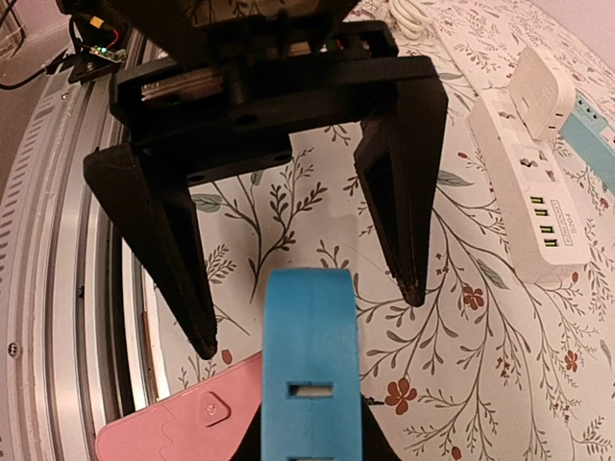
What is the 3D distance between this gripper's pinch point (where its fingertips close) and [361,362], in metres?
0.077

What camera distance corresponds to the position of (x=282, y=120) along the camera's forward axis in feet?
0.347

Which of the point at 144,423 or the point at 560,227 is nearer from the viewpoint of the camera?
the point at 144,423

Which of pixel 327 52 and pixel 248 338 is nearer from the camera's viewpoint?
pixel 327 52

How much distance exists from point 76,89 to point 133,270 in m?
0.261

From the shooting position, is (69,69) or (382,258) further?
(69,69)

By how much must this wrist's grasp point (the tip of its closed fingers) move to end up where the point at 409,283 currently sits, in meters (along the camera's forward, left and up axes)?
(0.022, -0.036, 0.033)

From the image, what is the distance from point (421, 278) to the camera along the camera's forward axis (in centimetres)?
11.1

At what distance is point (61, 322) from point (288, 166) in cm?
19.1

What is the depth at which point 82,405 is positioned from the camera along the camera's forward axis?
14.4cm

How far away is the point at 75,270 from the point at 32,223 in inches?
2.97

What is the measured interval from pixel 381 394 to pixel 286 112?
14.2 cm

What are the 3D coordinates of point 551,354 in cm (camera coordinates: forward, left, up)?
(15.8, -15.4, -8.0)

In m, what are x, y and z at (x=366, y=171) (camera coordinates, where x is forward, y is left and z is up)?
(0.142, -0.025, 0.025)

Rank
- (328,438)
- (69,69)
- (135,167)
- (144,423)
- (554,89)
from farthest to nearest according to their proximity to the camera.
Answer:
(69,69) > (554,89) > (144,423) > (135,167) > (328,438)

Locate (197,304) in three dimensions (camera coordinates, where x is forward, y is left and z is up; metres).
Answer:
(0.105, 0.038, -0.026)

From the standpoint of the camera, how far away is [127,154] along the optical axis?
0.282 feet

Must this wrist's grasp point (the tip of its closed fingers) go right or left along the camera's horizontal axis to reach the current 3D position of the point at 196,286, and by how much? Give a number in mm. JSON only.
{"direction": "left", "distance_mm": 45}

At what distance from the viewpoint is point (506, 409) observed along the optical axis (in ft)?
0.475

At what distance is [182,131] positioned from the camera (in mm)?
101

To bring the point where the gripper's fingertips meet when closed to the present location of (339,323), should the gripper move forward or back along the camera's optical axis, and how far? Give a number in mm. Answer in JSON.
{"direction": "back", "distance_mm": 39}

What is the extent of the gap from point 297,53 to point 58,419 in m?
0.234

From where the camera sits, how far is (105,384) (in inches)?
6.02

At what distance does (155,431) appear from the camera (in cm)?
11.8

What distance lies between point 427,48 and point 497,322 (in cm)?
29.7

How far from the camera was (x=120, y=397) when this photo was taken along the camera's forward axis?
152 millimetres

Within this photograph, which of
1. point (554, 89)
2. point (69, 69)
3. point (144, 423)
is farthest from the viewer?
point (69, 69)
